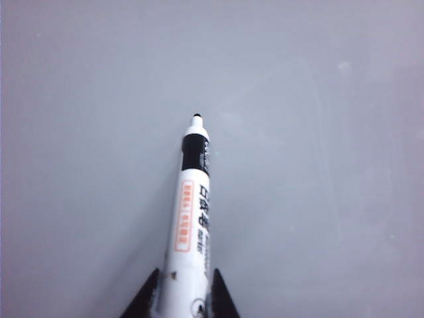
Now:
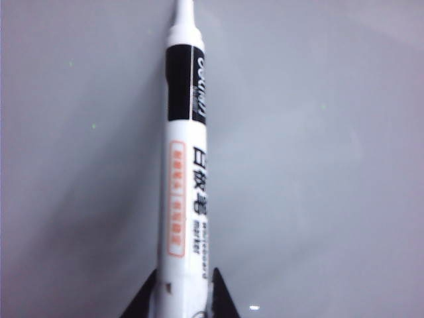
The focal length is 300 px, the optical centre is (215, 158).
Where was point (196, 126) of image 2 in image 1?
moved
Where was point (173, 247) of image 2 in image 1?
moved
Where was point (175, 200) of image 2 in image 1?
moved
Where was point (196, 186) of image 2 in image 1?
moved
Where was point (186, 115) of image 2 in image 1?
moved
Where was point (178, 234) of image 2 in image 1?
moved
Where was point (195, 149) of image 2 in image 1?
moved
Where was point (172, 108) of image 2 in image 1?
moved
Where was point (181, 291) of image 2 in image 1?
moved
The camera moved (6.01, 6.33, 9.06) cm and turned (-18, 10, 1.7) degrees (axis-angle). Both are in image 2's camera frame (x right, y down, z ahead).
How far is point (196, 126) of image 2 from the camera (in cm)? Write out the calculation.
Same point in image 1: it moved, so can't triangulate
Estimated depth ≈ 9.6 cm
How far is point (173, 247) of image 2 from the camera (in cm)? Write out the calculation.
Same point in image 1: it moved, so can't triangulate
Estimated depth ≈ 8.1 cm
